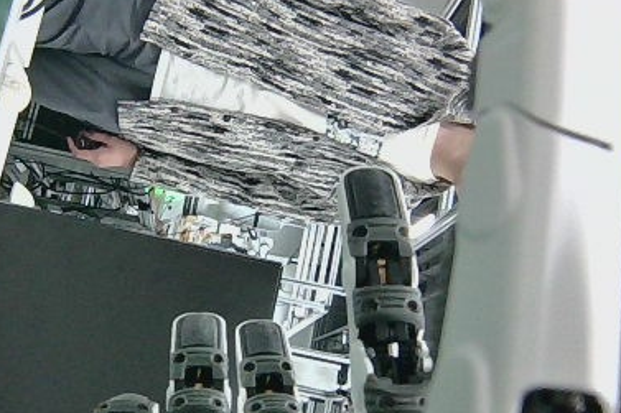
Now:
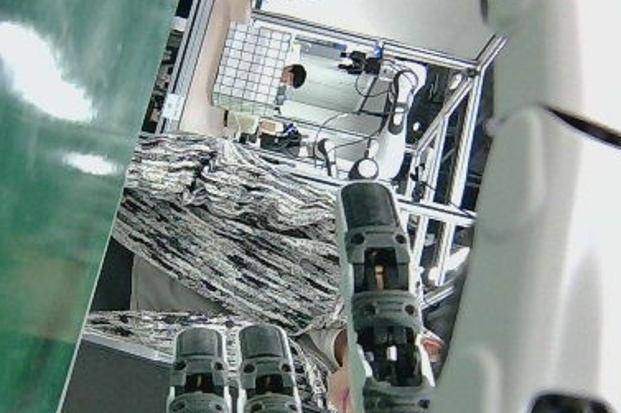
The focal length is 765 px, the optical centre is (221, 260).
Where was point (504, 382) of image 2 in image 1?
moved
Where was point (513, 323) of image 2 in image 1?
moved
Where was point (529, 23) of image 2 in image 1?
moved
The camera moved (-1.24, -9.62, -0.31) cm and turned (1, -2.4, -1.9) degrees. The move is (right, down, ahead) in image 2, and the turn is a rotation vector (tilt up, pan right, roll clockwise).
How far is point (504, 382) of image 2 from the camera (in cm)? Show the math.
Match in image 1: it moved, so can't triangulate
Depth ≈ 7.3 cm
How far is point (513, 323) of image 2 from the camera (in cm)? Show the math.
Match in image 1: it moved, so can't triangulate
Depth ≈ 7.4 cm
